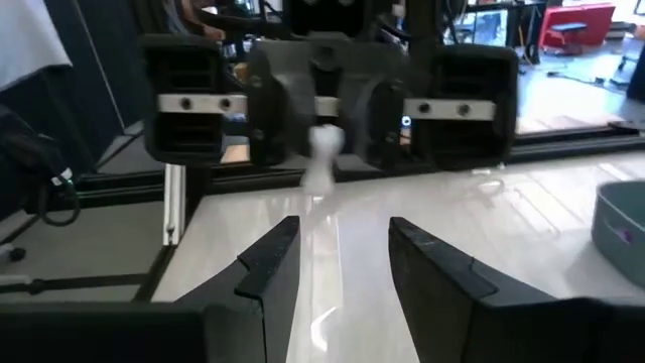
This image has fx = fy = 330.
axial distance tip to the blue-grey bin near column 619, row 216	0.17 m.
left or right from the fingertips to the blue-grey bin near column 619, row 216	Right.
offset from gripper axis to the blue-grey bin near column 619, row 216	Right: 0.26 m, down: 0.08 m.
